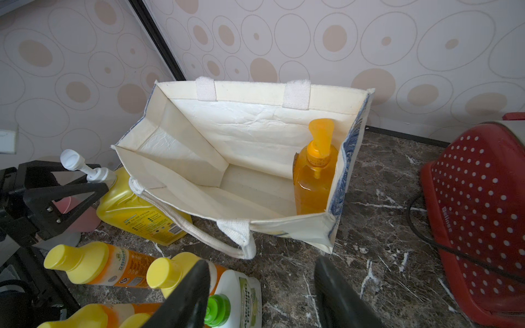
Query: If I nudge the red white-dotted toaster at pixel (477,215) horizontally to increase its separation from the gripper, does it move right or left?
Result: Right.
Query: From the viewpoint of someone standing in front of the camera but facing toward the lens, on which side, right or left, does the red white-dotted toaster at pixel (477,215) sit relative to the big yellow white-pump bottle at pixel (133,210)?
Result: Left.
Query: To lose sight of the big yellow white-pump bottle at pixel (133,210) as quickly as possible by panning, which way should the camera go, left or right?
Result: Right.
